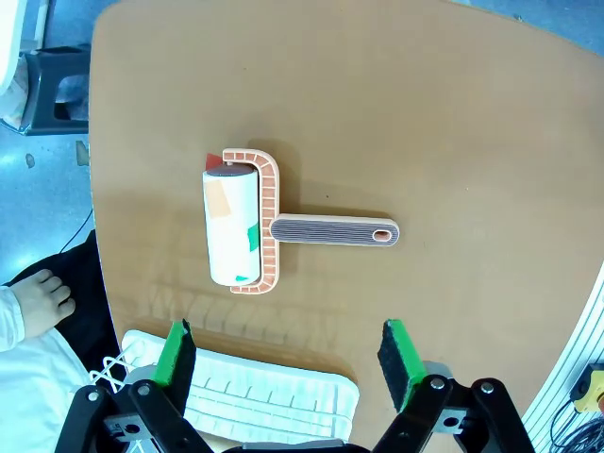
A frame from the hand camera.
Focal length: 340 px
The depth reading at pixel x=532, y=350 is 31.8 cm.
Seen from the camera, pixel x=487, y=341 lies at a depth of 32.4 cm.
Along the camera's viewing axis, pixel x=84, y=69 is 91.4 cm out.
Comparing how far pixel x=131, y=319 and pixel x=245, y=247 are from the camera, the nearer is pixel x=245, y=247.
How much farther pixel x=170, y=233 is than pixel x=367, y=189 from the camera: 5.4 cm.
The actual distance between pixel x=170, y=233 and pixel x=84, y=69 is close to 101.8 cm.
